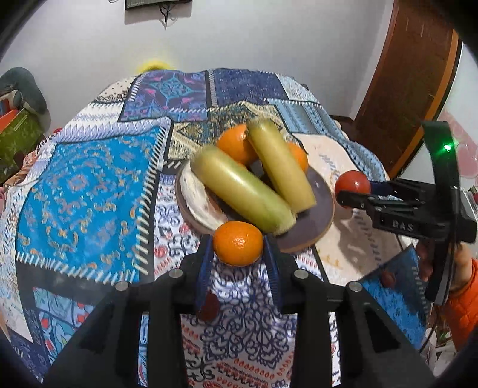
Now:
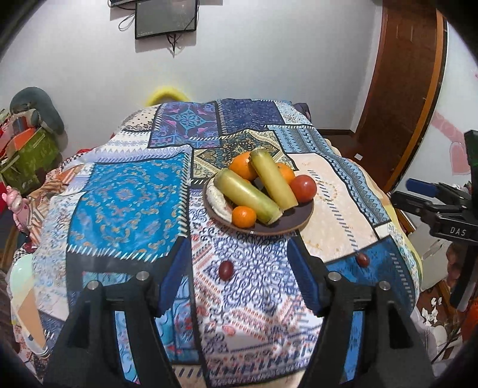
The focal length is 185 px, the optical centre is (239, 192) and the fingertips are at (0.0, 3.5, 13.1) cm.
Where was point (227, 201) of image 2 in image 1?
[209, 196]
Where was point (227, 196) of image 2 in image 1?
[210, 188]
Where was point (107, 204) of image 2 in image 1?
[55, 197]
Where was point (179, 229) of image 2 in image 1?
[138, 238]
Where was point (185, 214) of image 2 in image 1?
[149, 214]
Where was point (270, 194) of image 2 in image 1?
[276, 185]
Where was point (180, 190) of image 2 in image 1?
[146, 177]
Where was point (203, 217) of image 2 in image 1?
[174, 219]
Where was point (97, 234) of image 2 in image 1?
[43, 239]
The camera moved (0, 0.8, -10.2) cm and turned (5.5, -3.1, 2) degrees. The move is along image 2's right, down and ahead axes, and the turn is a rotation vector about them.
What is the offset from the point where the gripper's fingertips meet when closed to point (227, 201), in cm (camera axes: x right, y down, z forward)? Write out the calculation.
In image 1: (209, 196)
Lens distortion: small
Corrected for the turn = (209, 196) rotated by (-5.5, 3.1, -2) degrees = (219, 215)
Disparity in y = 215 - 201 = 14 px
Pixels from centre = 215 - 192 = 23 px
Depth = (focal length * move down - pixels from centre * move ahead) / disparity = (185 * 0.8 - 23 * (-10.2)) / 14 = (148 - (-234.6)) / 14 = 382.6 / 14 = 27.3 cm
Right of the camera = (x - centre x) * depth / focal length = (227 - 239) * 27.3 / 185 = -1.8 cm
Down from the camera = (y - centre y) * depth / focal length = (201 - 192) * 27.3 / 185 = 1.3 cm
From the fingertips = (right, down, depth) - fingertips = (-1.8, 1.3, 27.3) - (0.0, 3.5, 13.1) = (-1.8, -2.2, 14.2) cm
Between the fingers? no
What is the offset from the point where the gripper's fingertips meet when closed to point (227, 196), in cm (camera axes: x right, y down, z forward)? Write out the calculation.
In image 1: (210, 188)
Lens distortion: small
Corrected for the turn = (210, 188) rotated by (-5.5, 3.1, -2) degrees = (220, 207)
Disparity in y = 207 - 196 = 11 px
Pixels from centre = 207 - 192 = 15 px
Depth = (focal length * move down - pixels from centre * move ahead) / disparity = (185 * 0.8 - 15 * (-10.2)) / 11 = (148 - (-153)) / 11 = 301 / 11 = 27.4 cm
Right of the camera = (x - centre x) * depth / focal length = (227 - 239) * 27.4 / 185 = -1.8 cm
Down from the camera = (y - centre y) * depth / focal length = (196 - 192) * 27.4 / 185 = 0.6 cm
From the fingertips = (right, down, depth) - fingertips = (-1.8, 0.6, 27.4) - (0.0, 3.5, 13.1) = (-1.8, -2.9, 14.3) cm
Between the fingers? no
